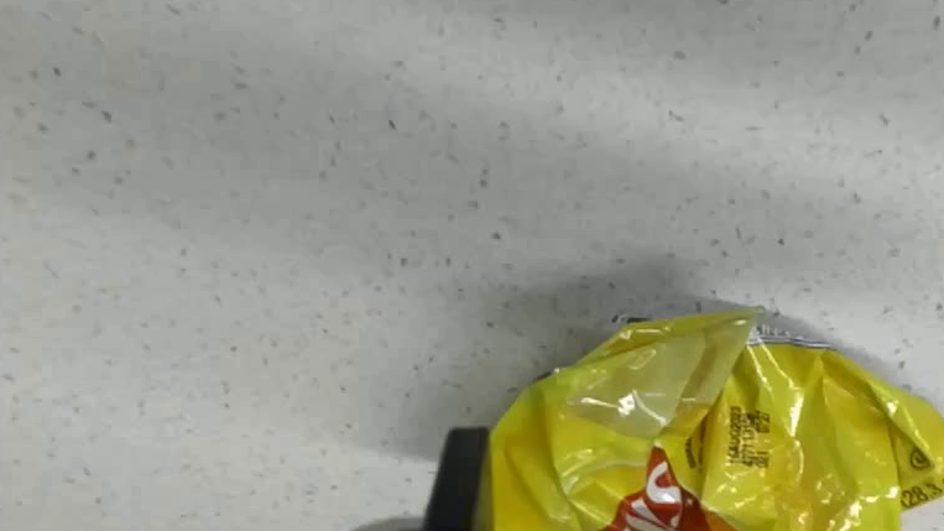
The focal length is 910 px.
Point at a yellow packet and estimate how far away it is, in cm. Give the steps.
Position in the image: (742, 479)
Edge pixels: (515, 402), (912, 507)
Apparent size = sqrt((912 - 515)^2 + (507 - 402)^2) = 411 px
True size ≈ 12.5 cm
Depth = focal length * true size / apparent size = 910 * 12.5 / 411 = 27.7 cm
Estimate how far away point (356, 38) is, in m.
0.232
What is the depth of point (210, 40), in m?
0.235
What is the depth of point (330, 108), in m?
0.243
